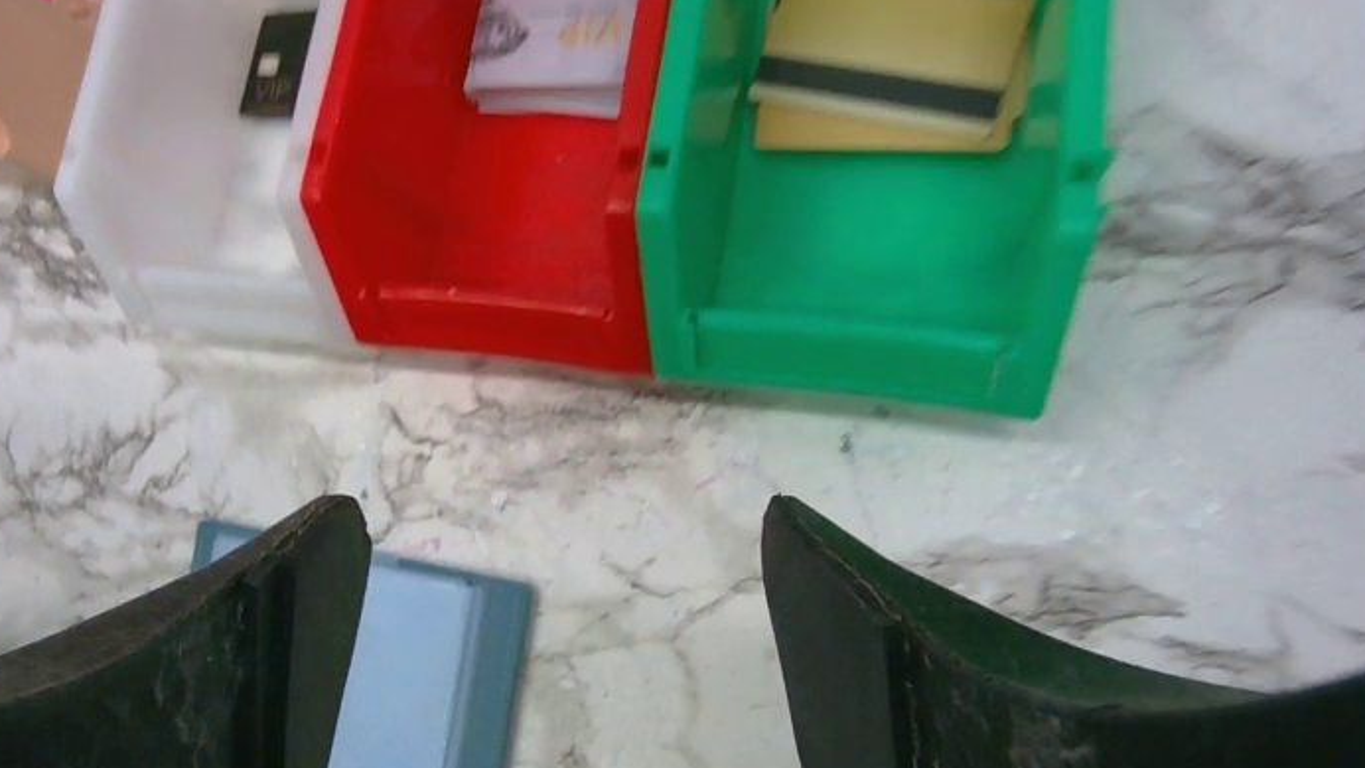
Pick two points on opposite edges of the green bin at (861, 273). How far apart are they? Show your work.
Real size: about 12.0 cm
Edges: (650, 128), (1099, 176)
Size in pixels = sqrt((1099 - 650)^2 + (176 - 128)^2) = 452 px
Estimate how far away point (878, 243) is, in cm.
30.2
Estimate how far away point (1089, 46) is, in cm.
21.8
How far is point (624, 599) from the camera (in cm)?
31.3
